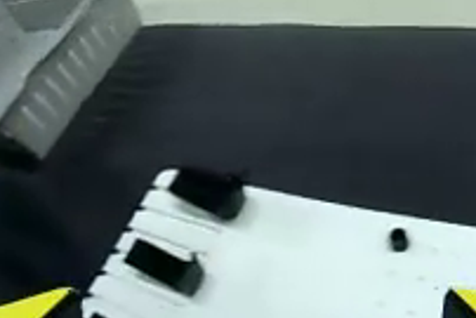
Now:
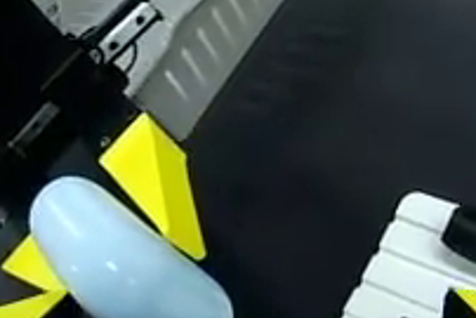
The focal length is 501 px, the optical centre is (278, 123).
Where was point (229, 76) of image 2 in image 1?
[76, 112]
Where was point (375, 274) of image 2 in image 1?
[137, 223]
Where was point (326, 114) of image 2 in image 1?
[127, 129]
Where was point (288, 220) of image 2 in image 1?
[93, 198]
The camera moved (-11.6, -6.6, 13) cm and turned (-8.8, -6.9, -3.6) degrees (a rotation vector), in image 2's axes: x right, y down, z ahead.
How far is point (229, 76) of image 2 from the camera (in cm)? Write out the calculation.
Match in image 1: (76, 112)
Lens distortion: too large to triangulate
Estimated depth ≈ 39.8 cm
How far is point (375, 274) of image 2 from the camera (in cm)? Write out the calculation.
Match in image 1: (137, 223)
Lens distortion: too large to triangulate
Estimated depth ≈ 24.9 cm
